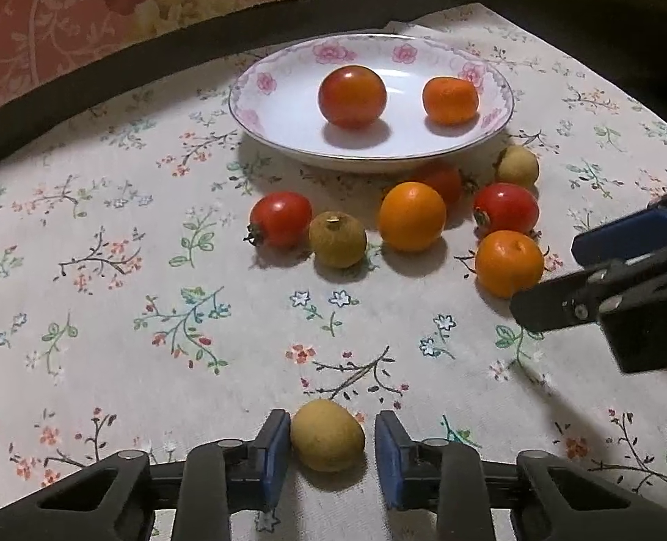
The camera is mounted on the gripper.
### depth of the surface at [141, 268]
About 22.3 centimetres.

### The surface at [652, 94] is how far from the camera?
About 68.4 centimetres.

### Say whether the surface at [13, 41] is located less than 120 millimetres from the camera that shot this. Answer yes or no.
No.

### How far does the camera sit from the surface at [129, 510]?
About 6.8 centimetres.

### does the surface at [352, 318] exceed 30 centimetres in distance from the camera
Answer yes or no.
No.

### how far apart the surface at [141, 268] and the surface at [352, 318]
About 11.3 centimetres.

